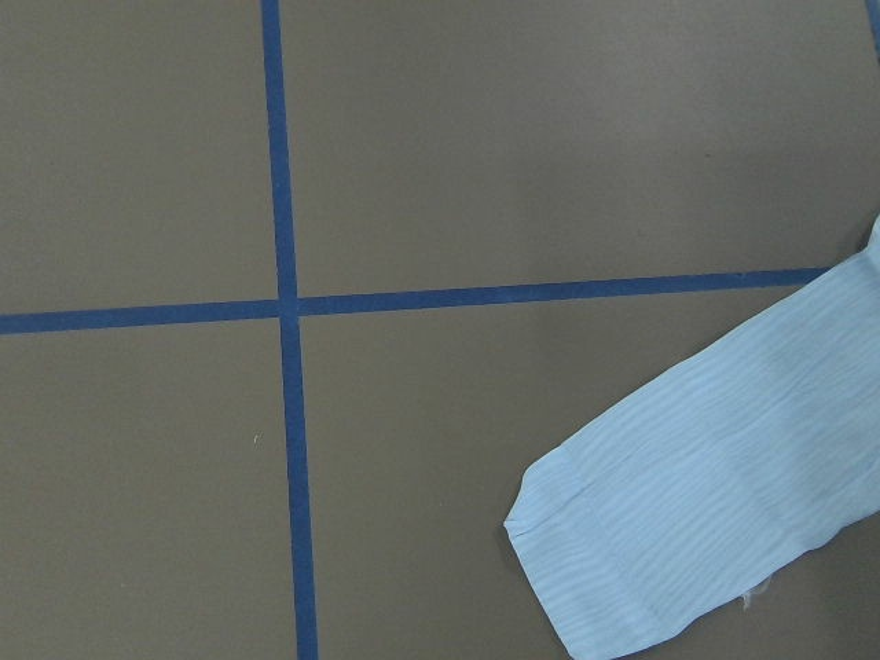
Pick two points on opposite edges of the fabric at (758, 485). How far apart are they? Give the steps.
Actual span ~ 12.7 cm
Opposite edges: (675, 366), (805, 552)
Apparent span = sqrt((805 - 675)**2 + (552 - 366)**2) = 227 px
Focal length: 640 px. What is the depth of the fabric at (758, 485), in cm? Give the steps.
Depth = focal length * actual span / apparent span = 640 * 12.7 / 227 = 35.8 cm
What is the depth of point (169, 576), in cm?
31.3
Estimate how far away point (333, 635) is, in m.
0.32
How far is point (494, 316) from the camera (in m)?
0.36
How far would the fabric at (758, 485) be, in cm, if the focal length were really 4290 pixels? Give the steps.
Depth = focal length * actual span / apparent span = 4290 * 12.7 / 227 = 240.0 cm
